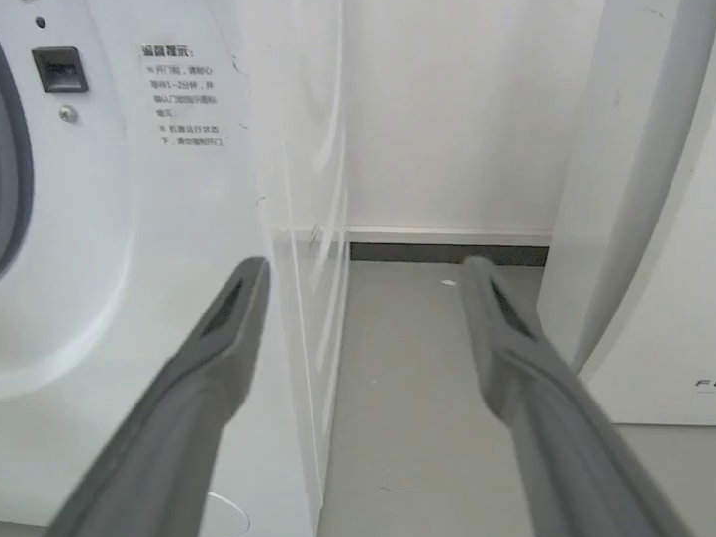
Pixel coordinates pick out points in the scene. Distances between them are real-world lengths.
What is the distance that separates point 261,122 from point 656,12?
1.175 feet

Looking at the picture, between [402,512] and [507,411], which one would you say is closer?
[507,411]

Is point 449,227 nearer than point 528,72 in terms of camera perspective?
No

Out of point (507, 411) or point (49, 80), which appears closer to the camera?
point (507, 411)

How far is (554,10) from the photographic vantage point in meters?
0.644

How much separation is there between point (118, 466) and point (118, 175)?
23.7 cm

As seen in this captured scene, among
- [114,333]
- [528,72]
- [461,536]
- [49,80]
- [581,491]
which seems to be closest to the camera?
[581,491]

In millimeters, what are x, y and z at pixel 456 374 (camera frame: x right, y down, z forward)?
(141, 150, 704)

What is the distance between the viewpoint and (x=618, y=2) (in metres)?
0.453

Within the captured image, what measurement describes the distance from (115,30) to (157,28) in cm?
1.9

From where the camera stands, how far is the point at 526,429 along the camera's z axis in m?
0.078

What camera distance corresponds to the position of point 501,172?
0.798 meters

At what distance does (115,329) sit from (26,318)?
0.088 m

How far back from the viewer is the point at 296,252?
0.333 m

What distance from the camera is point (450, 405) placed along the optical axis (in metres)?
0.661

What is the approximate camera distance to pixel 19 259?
1.023ft

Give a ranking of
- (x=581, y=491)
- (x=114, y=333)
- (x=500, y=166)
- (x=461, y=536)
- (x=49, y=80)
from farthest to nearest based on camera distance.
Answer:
(x=500, y=166) → (x=461, y=536) → (x=114, y=333) → (x=49, y=80) → (x=581, y=491)

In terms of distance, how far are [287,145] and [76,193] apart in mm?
125

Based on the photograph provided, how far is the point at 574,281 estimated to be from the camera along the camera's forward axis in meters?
0.593

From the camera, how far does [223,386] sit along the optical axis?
8.4cm

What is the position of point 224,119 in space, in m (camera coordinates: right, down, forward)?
(-0.061, -0.069, 0.222)

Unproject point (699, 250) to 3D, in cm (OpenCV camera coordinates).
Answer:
(30.4, -1.6, 42.8)

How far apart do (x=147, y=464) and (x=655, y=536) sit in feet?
0.211
